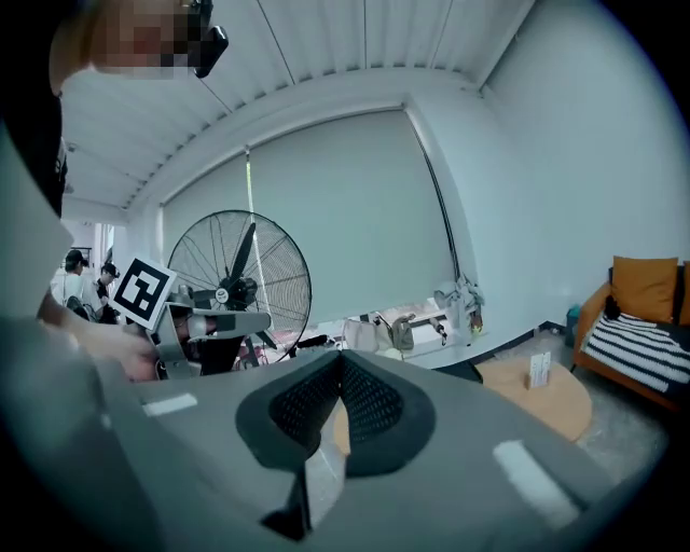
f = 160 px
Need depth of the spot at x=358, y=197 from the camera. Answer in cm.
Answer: 130.3 cm
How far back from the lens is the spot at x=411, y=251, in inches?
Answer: 50.5 in
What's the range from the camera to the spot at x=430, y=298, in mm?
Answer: 1283 mm
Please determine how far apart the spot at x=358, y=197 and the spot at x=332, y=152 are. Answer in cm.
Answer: 52.0 cm
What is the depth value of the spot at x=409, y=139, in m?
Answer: 1.232 m
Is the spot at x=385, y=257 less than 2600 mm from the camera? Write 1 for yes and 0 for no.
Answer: 1
